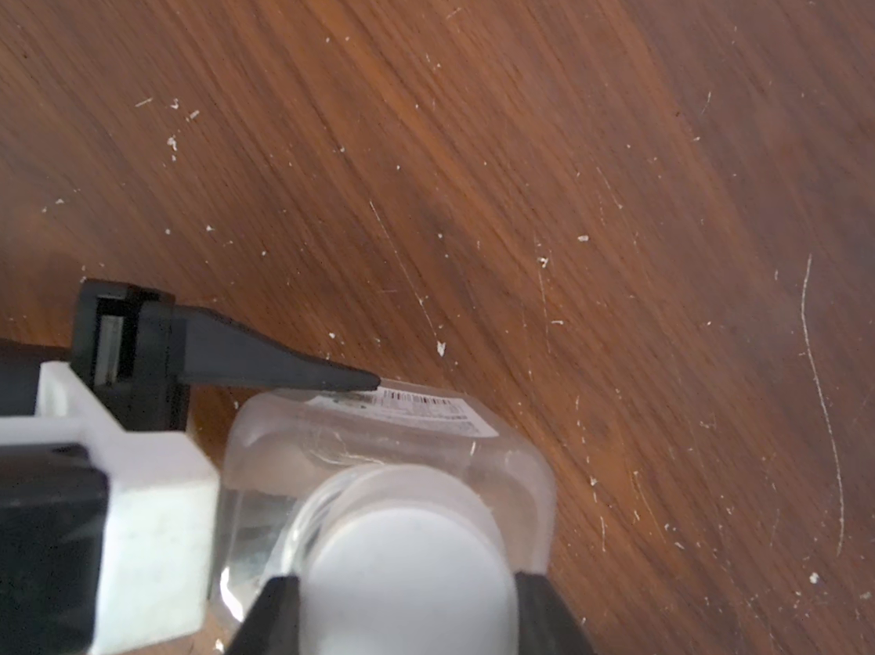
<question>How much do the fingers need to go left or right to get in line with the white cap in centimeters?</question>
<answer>Looks like 0.3 cm to the right.</answer>
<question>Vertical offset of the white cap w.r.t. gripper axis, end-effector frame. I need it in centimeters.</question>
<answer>Should be 0.9 cm up.</answer>
